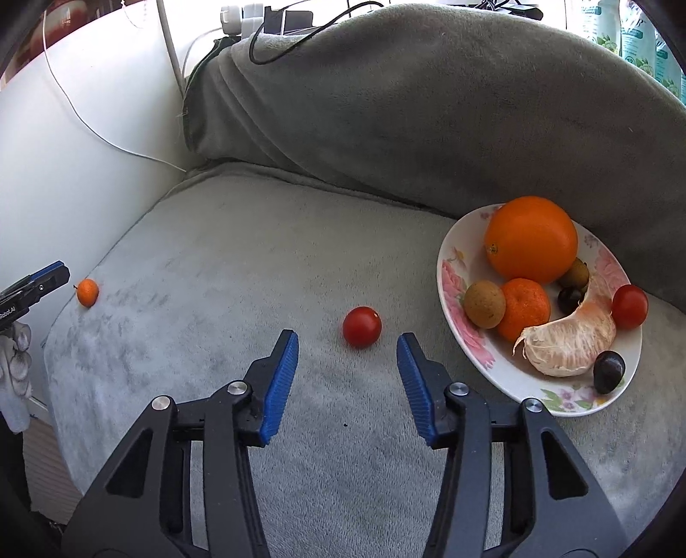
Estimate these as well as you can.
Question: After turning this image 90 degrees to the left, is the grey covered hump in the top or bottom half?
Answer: Top.

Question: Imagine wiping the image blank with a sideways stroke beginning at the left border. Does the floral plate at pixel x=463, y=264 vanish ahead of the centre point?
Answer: No.

